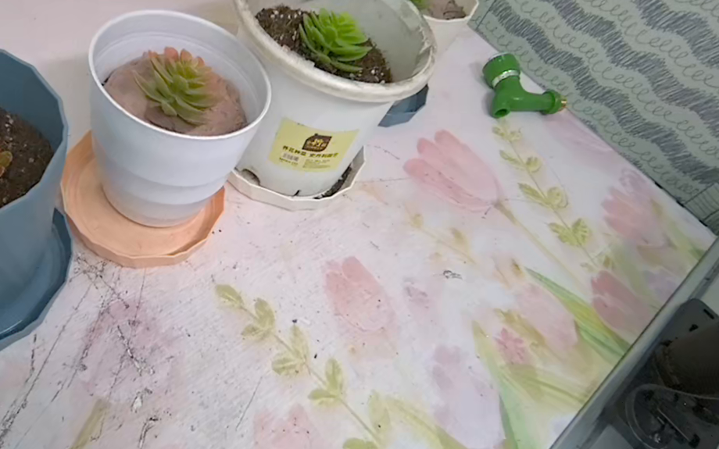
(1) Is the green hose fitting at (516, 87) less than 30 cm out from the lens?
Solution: no
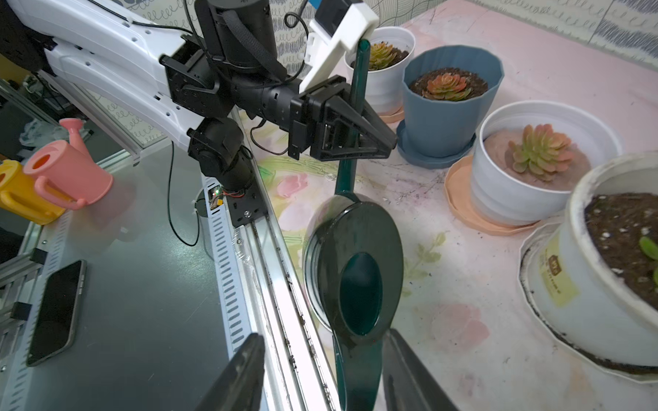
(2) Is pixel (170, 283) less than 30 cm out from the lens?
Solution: no
